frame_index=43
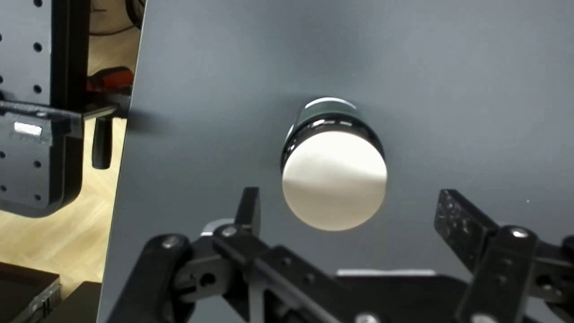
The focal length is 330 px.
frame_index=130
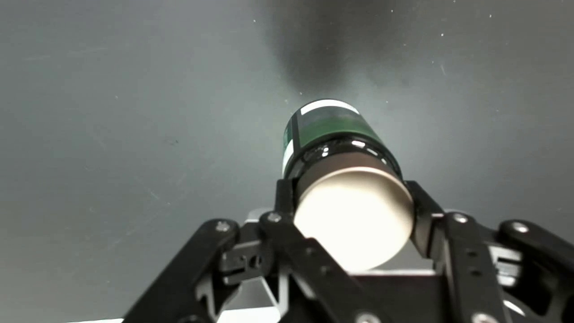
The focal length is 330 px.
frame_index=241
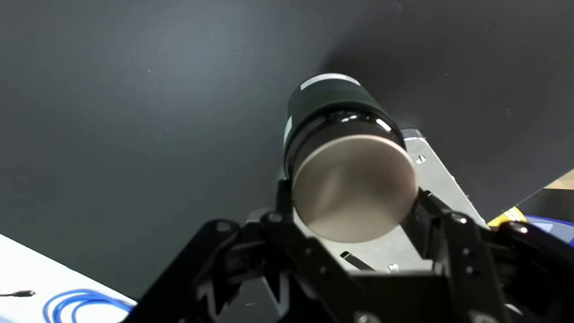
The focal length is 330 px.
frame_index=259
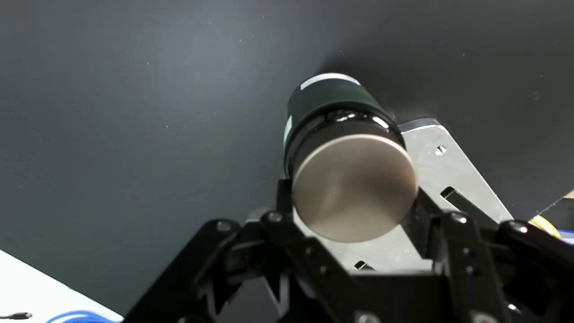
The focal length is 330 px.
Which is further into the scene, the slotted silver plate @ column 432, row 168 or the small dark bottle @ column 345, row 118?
slotted silver plate
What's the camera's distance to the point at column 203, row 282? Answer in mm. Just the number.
91
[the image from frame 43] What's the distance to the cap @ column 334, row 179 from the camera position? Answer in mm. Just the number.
165
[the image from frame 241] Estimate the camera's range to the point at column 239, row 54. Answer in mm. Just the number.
284
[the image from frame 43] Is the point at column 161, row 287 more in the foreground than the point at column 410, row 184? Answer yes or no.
yes
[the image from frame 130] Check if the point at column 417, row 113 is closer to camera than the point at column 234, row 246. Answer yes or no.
no
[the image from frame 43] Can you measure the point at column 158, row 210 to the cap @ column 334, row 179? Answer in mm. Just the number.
218
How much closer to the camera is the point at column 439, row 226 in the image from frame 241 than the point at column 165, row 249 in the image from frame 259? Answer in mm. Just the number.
257
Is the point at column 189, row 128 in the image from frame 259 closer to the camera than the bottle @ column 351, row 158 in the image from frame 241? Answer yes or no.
no
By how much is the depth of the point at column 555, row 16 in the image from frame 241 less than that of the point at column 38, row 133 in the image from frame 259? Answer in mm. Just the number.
81
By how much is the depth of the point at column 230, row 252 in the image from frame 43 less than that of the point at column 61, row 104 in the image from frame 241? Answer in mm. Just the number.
221
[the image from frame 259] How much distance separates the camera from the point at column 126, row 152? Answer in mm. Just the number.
328
